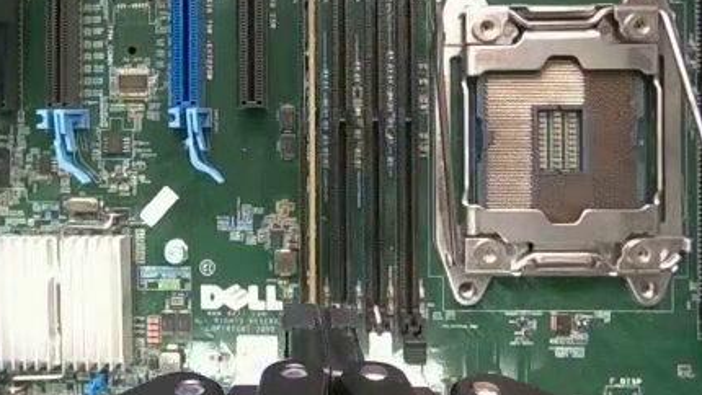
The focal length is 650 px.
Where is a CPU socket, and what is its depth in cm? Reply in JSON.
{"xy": [560, 105], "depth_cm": 19.9}
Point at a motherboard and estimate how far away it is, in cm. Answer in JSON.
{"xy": [364, 38], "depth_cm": 20.3}
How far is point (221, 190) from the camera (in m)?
0.207
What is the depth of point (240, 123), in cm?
20.7
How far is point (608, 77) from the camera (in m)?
0.198
